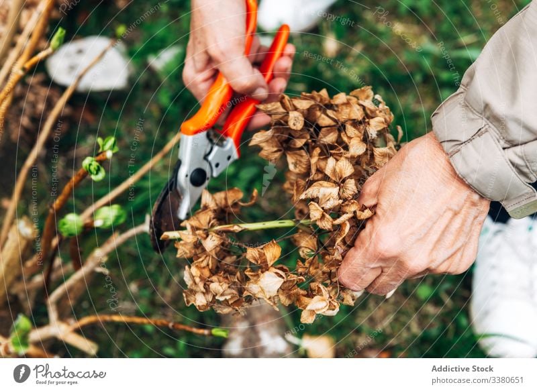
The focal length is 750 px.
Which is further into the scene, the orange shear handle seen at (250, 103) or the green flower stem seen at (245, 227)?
It would be the orange shear handle.

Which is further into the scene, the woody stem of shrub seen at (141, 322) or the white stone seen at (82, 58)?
It would be the white stone.

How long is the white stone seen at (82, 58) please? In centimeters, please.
Maybe 9.2 centimeters.

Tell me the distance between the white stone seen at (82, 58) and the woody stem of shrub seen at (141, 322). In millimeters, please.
~332 millimeters

